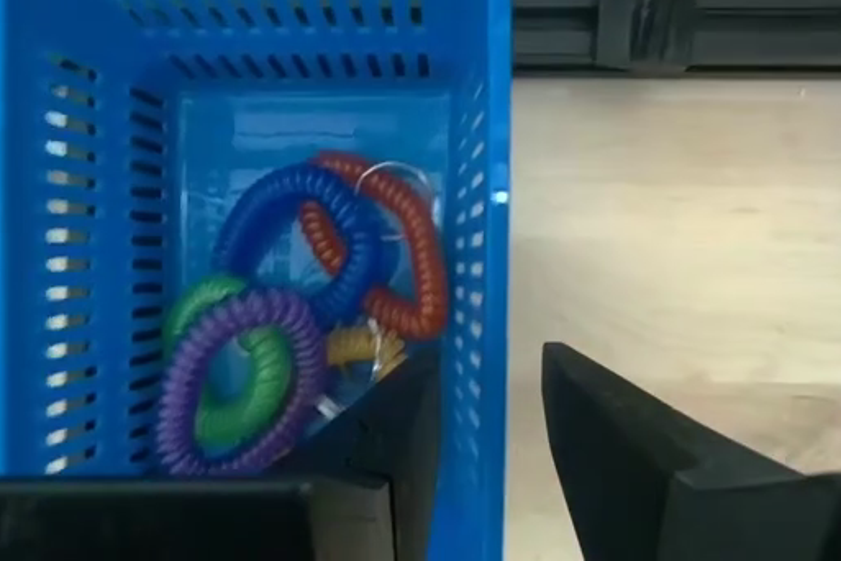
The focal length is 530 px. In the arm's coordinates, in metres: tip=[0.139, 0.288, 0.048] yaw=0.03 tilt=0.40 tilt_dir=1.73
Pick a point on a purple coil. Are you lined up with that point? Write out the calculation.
Purple coil: at (259, 307)
Going straight down, the gripper lands at: (496, 363)
Gap right in the picture ≈ -0.064 m
Gap up in the picture ≈ 0.012 m
Picture right, in the arm's axes = (cos(yaw), sin(yaw)) = (cos(0.03), sin(0.03)) = (1.000, 0.030)
Picture up, in the arm's axes = (-sin(yaw), cos(yaw)) = (-0.030, 1.000)
Move = gap right * picture right + gap up * picture up = -0.064 * (1.000, 0.030) + 0.012 * (-0.030, 1.000) = (-0.064, 0.010) m
Target = tip + move = (0.139, 0.288) + (-0.064, 0.010) = (0.075, 0.298) m
Distance to move = sqrt((-0.064)^2 + 0.010^2) = 0.065 m
Lined up (within 0.02 m)? 0.065 >= 0.02, so no
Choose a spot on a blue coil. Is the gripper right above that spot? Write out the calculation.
Blue coil: at (297, 184)
Going straight down, the gripper lands at: (496, 363)
Gap right in the picture ≈ -0.056 m
Gap up in the picture ≈ 0.048 m
Picture right, in the arm's axes = (cos(yaw), sin(yaw)) = (cos(0.03), sin(0.03)) = (1.000, 0.030)
Picture up, in the arm's axes = (-sin(yaw), cos(yaw)) = (-0.030, 1.000)
Move = gap right * picture right + gap up * picture up = -0.056 * (1.000, 0.030) + 0.048 * (-0.030, 1.000) = (-0.057, 0.046) m
Target = tip + move = (0.139, 0.288) + (-0.057, 0.046) = (0.082, 0.334) m
Distance to move = sqrt((-0.057)^2 + 0.046^2) = 0.073 m
Lined up (within 0.02 m)? 0.073 >= 0.02, so no
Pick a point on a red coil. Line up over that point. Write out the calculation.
Red coil: at (417, 320)
Going straight down, the gripper lands at: (496, 363)
Gap right in the picture ≈ -0.021 m
Gap up in the picture ≈ 0.008 m
Picture right, in the arm's axes = (cos(yaw), sin(yaw)) = (cos(0.03), sin(0.03)) = (1.000, 0.030)
Picture up, in the arm's axes = (-sin(yaw), cos(yaw)) = (-0.030, 1.000)
Move = gap right * picture right + gap up * picture up = -0.021 * (1.000, 0.030) + 0.008 * (-0.030, 1.000) = (-0.021, 0.007) m
Target = tip + move = (0.139, 0.288) + (-0.021, 0.007) = (0.118, 0.295) m
Distance to move = sqrt((-0.021)^2 + 0.007^2) = 0.022 m
Lined up to begin with (within 0.02 m)? 0.022 >= 0.02, so no
